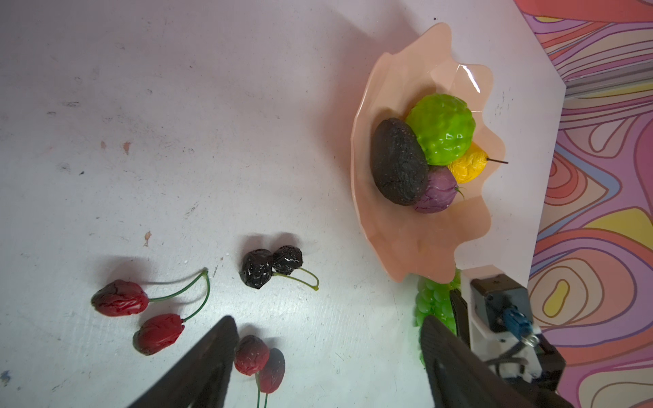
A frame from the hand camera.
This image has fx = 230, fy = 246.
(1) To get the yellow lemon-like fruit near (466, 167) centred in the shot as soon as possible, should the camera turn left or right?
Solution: right
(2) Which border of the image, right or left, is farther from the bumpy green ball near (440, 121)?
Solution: left
